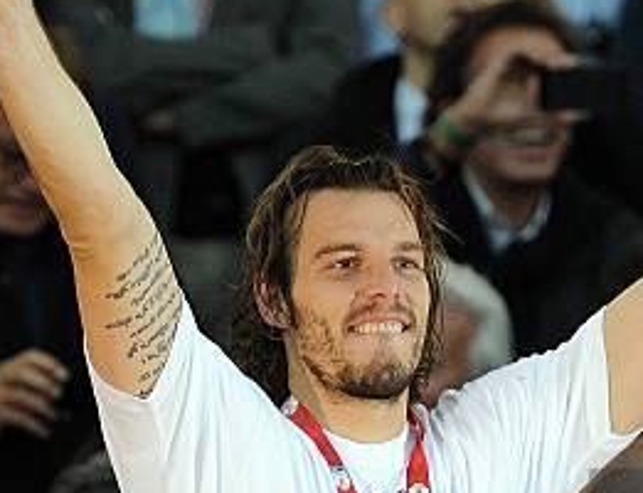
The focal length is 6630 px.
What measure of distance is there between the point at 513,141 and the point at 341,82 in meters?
1.17

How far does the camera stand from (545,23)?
16.1m

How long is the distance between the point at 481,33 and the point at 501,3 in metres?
0.10

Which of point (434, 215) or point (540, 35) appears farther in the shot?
point (540, 35)

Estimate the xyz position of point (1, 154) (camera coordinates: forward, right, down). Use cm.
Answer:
(1526, -74, -21)

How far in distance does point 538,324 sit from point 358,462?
5.66 m

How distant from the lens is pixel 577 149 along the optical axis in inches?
659

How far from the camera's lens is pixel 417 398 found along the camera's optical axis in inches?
418

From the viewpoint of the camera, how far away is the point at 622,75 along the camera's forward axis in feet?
53.4

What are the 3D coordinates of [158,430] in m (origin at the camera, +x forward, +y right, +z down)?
(9.71, -0.24, 0.27)

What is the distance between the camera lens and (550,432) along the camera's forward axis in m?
10.3

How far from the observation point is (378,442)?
33.2ft

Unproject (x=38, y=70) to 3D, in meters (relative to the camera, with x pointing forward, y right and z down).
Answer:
(9.33, -0.40, -0.25)

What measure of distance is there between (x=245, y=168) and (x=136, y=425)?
755 cm

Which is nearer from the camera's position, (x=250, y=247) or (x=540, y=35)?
(x=250, y=247)

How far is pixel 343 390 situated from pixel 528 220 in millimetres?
6131

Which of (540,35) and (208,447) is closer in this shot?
(208,447)

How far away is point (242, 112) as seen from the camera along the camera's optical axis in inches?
677

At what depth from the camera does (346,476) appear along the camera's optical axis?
9989mm

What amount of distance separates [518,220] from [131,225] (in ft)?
21.7

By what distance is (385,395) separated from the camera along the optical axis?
995cm
